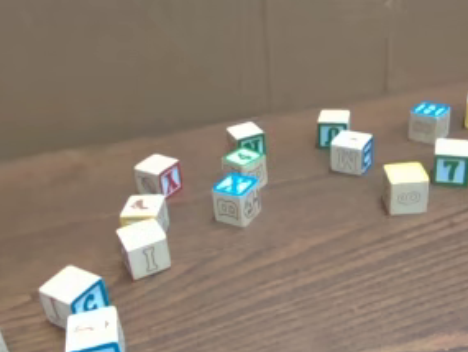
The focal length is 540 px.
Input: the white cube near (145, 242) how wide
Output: 3.2 cm
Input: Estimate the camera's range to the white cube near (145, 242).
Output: Looks like 38.4 cm.
